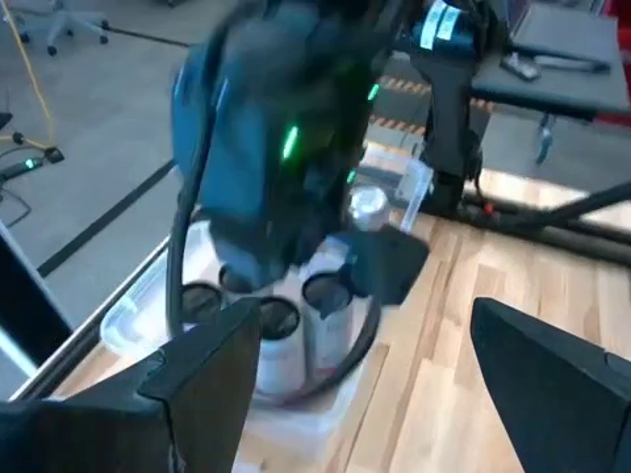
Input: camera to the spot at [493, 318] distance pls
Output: Looks like 92 millimetres.
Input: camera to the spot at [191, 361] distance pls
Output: Looks like 71 millimetres.
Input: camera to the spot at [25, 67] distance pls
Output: Looks like 3234 millimetres.
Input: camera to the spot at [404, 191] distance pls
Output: Looks like 681 millimetres.
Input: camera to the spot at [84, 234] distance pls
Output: Looks like 1990 millimetres.
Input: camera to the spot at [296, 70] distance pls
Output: Looks like 200 millimetres.
